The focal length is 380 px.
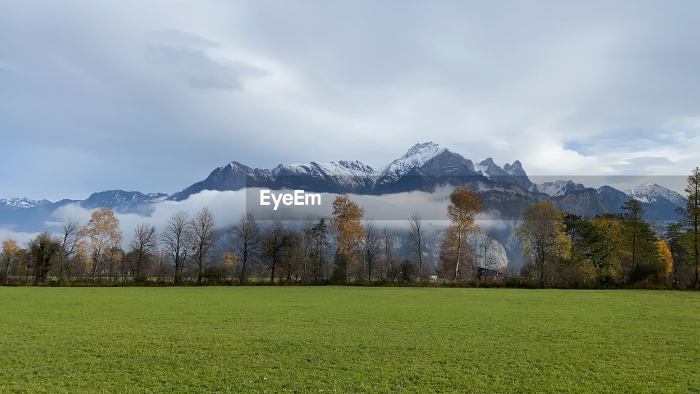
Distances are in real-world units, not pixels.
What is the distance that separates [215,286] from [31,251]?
34.8 metres

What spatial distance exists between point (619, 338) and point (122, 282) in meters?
67.3

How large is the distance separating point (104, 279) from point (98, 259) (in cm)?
597

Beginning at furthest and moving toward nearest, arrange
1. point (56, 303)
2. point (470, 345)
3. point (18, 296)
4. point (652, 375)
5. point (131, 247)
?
point (131, 247)
point (18, 296)
point (56, 303)
point (470, 345)
point (652, 375)

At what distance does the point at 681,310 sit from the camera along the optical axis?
82.4ft

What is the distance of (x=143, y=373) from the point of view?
11176 millimetres

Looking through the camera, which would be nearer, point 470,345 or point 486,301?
point 470,345

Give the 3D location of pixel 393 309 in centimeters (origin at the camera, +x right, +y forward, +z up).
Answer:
(305, 2617, -783)

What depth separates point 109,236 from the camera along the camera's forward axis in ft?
253

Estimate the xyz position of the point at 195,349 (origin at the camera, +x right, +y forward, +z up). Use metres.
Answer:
(-5.69, 13.98, -5.63)

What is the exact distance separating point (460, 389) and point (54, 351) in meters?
14.1

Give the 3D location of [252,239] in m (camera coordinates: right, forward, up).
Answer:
(-20.54, 79.63, -9.07)

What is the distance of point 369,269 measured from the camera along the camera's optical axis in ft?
227

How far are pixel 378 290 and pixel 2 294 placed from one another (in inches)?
1604

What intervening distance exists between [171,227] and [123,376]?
71.7m

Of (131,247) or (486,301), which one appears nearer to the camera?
(486,301)

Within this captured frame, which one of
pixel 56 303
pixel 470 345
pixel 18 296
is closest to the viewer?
pixel 470 345

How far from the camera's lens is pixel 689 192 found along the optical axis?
53769 mm

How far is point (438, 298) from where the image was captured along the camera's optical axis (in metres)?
35.2

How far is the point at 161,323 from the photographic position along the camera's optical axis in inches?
782

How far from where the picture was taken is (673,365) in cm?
1178

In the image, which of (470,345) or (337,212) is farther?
(337,212)

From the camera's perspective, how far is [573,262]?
200ft
